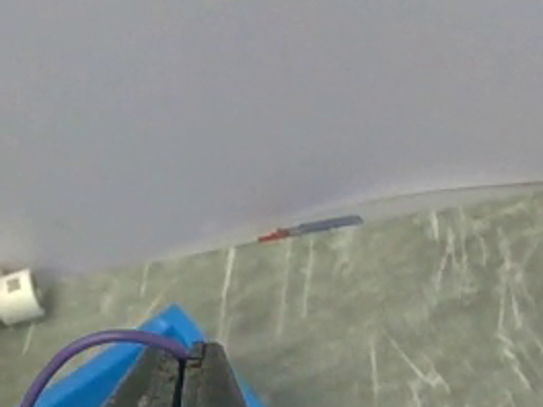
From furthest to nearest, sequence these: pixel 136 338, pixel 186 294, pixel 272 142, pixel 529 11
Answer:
pixel 186 294
pixel 272 142
pixel 529 11
pixel 136 338

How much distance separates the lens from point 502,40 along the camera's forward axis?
59.4cm

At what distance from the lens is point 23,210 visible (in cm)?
64.9

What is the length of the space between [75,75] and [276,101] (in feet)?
0.447

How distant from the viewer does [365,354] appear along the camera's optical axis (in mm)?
647

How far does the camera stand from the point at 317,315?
66.7cm

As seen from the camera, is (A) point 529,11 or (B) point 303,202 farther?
(B) point 303,202

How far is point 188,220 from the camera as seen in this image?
0.694 meters

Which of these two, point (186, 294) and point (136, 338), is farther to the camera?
point (186, 294)

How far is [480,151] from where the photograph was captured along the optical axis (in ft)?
2.253

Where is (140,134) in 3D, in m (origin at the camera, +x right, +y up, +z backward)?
(-0.090, 0.046, -0.605)

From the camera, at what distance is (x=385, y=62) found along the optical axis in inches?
23.36

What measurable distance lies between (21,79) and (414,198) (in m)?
0.329

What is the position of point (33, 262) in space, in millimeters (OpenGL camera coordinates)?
(-186, -46, -685)

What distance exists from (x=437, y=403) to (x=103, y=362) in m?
0.239

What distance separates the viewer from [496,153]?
0.694 meters

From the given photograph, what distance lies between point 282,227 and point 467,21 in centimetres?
22.5

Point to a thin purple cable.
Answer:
(97,338)
